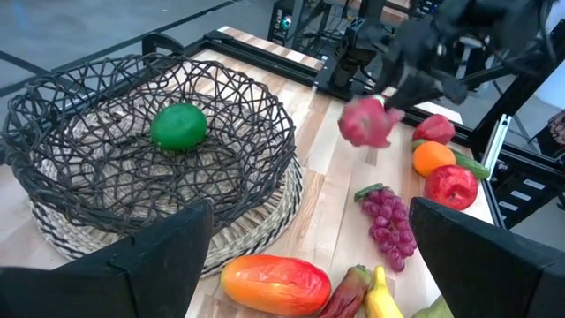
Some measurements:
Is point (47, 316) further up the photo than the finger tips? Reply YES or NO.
NO
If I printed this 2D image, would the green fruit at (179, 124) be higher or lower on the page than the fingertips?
higher
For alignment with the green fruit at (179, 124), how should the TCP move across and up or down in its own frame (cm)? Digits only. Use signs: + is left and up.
16.3, -3.4
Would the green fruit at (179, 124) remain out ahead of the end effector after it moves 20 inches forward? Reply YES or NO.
NO
